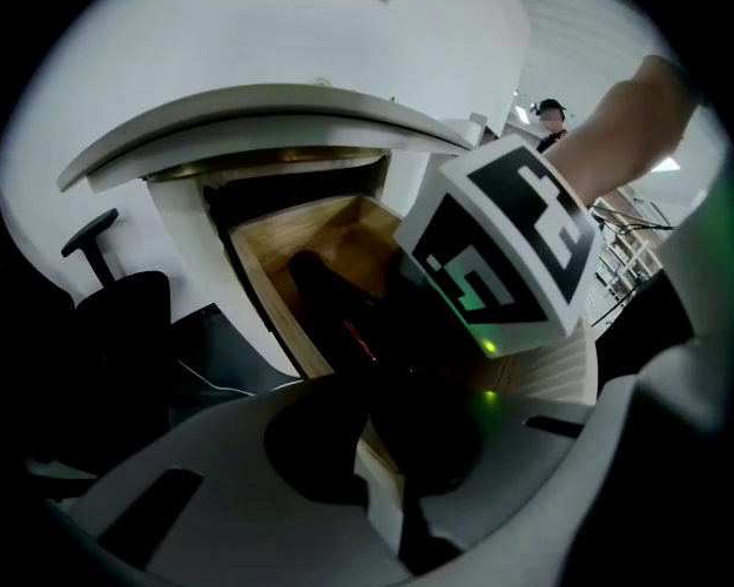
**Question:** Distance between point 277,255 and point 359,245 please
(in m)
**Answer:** Roughly 0.143 m in a straight line.

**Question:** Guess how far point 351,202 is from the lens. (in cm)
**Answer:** I'd say 27.9 cm.

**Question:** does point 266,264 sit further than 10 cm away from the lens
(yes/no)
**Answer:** Yes

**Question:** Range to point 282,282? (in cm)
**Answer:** That's 25.2 cm.

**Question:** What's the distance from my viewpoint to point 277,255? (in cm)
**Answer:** I'd say 24.3 cm.

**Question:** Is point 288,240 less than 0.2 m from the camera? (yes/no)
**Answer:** No

